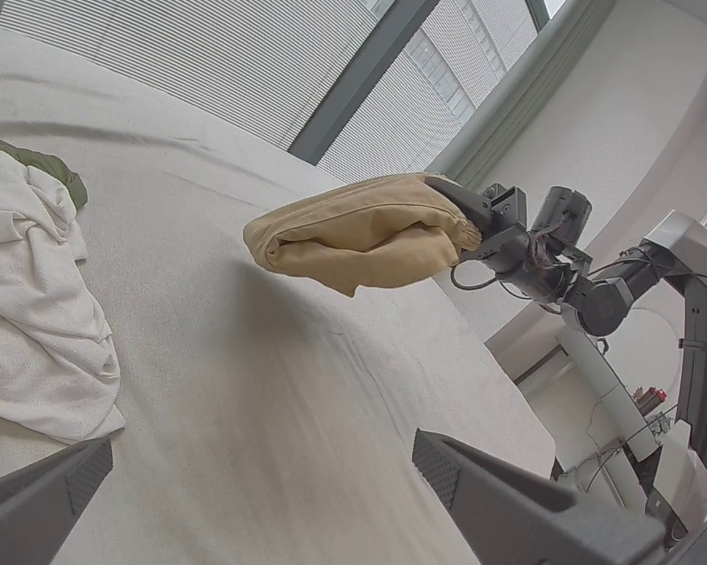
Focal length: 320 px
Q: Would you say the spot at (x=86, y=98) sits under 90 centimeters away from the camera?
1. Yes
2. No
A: 1
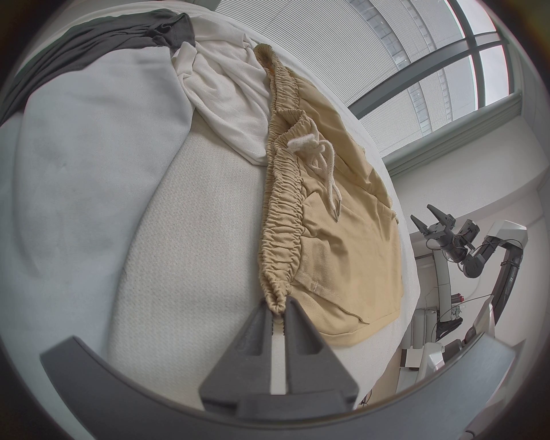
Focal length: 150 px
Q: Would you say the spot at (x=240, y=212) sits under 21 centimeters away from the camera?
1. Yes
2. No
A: 1
